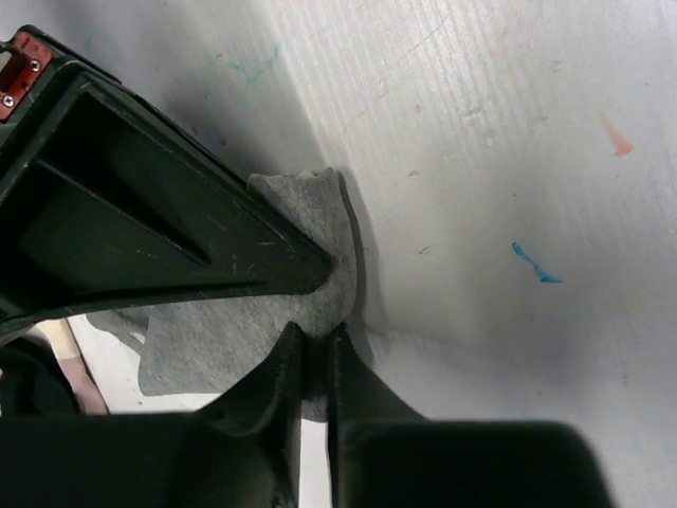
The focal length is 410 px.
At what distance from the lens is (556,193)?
0.106 meters

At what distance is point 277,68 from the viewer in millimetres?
133

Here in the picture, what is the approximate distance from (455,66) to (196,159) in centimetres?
7.3

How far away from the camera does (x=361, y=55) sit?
119 millimetres

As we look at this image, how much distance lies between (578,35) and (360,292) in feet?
0.318

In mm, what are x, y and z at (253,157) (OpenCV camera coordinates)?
(-34, -37, 151)

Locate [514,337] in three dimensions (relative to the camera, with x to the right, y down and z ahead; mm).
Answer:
(52, 24, 125)

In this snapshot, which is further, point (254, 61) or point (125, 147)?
point (254, 61)

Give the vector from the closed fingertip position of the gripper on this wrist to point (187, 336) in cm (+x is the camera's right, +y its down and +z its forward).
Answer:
(-6.4, 1.2, 4.1)

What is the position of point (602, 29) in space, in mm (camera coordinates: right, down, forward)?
(57, -50, 90)

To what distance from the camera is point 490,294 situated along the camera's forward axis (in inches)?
4.89

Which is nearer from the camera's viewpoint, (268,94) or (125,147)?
(125,147)

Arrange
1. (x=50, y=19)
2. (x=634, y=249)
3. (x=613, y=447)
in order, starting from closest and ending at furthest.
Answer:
(x=634, y=249) → (x=613, y=447) → (x=50, y=19)

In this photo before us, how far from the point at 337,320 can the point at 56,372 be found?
0.279m

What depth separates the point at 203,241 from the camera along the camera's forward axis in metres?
0.117

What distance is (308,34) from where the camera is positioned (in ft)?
0.407

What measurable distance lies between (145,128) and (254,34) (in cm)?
5.3

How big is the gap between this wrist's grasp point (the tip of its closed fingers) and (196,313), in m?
0.068

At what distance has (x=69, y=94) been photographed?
98mm

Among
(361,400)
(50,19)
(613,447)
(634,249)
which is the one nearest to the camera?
(361,400)

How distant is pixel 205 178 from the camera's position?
0.112 meters

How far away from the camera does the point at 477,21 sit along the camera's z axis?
0.331 ft

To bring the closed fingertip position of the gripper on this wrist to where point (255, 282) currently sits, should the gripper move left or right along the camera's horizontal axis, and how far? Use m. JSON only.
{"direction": "left", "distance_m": 0.019}

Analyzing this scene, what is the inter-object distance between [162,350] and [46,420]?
0.592 ft

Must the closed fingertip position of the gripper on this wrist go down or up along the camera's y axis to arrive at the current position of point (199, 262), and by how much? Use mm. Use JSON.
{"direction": "up", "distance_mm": 23}

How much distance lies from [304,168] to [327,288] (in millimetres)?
43
